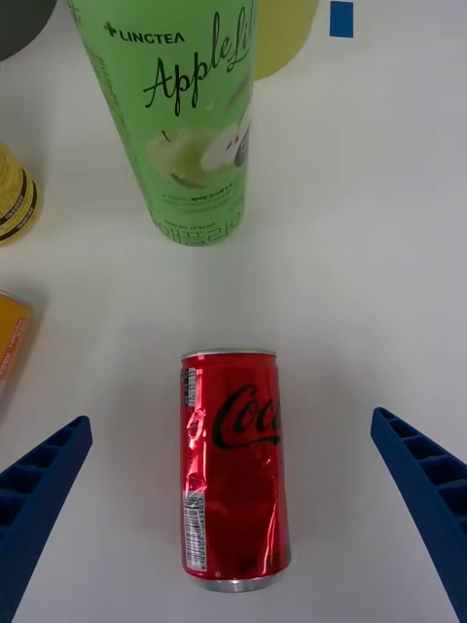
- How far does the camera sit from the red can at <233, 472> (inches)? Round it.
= 7
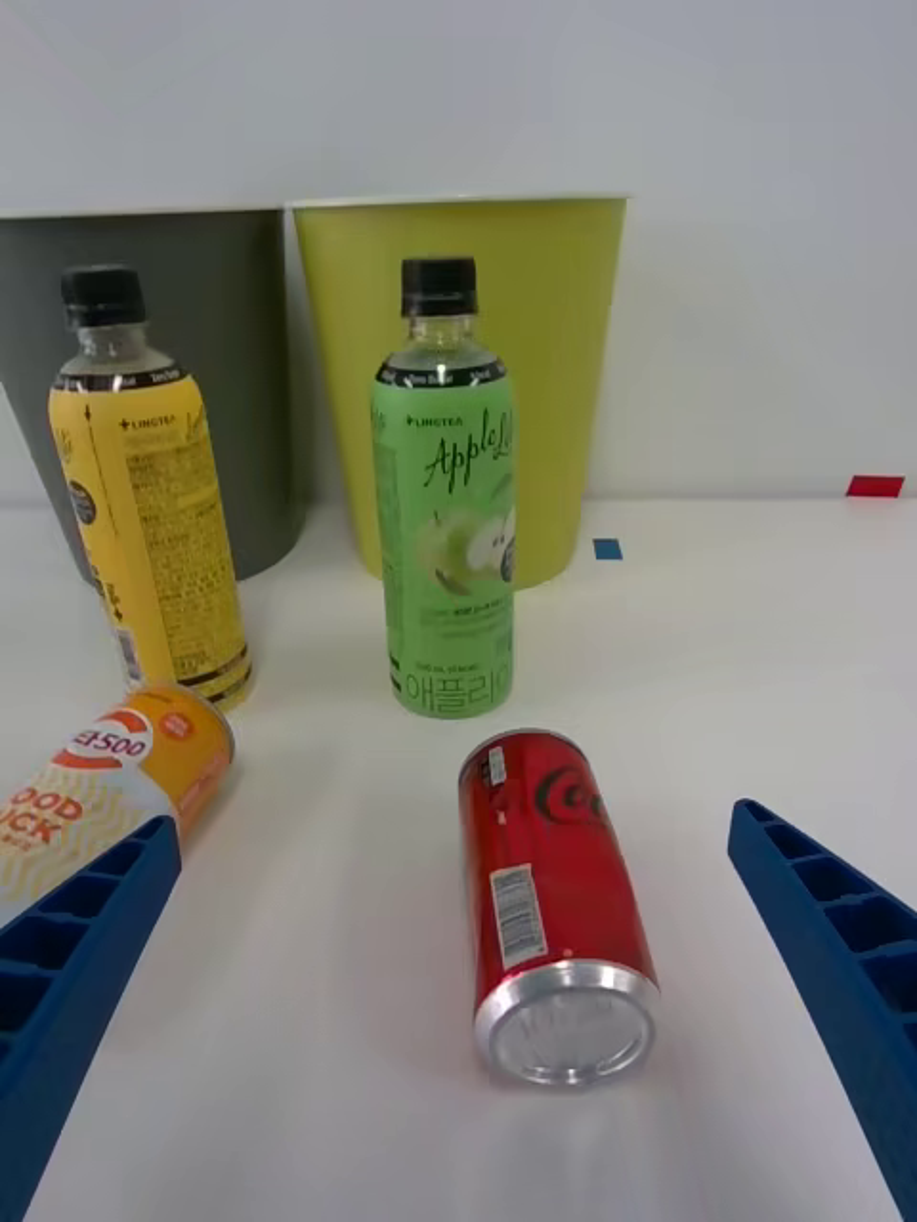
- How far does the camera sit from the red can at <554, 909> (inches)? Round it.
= 8
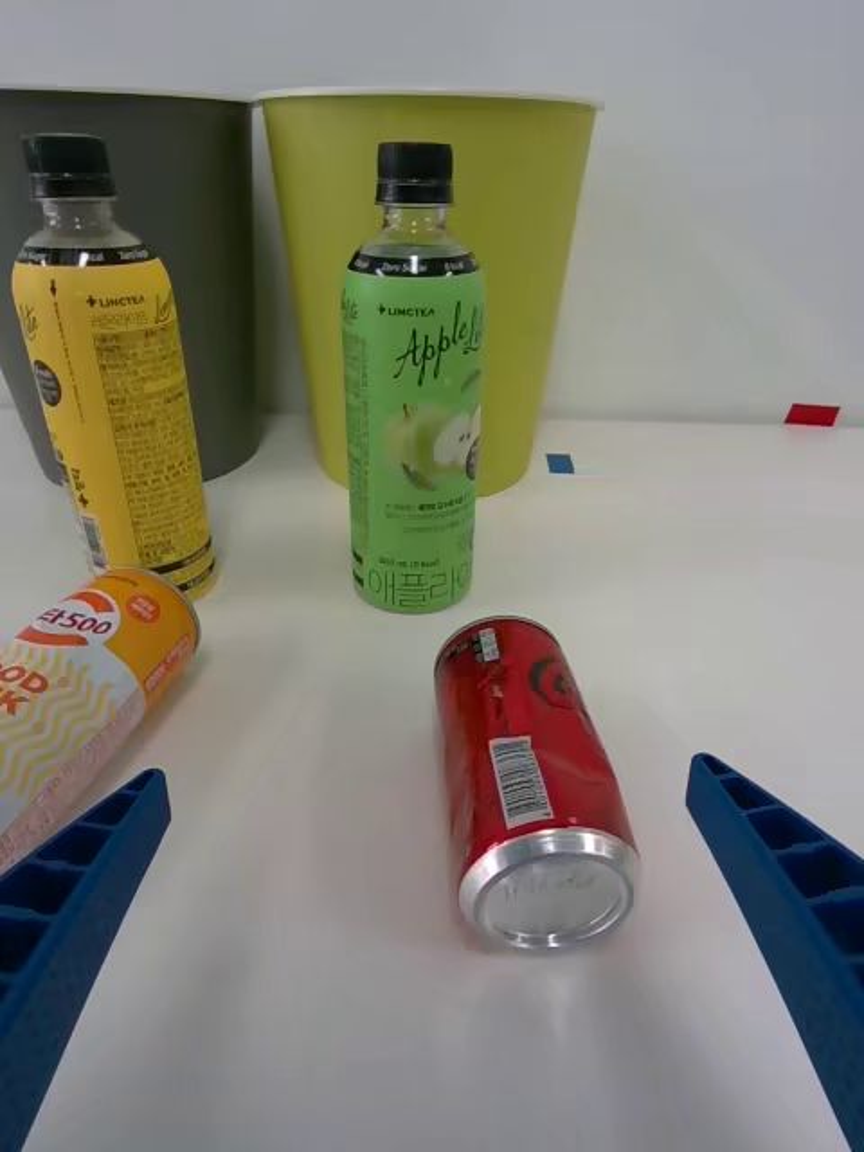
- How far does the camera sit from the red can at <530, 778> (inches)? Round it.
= 8
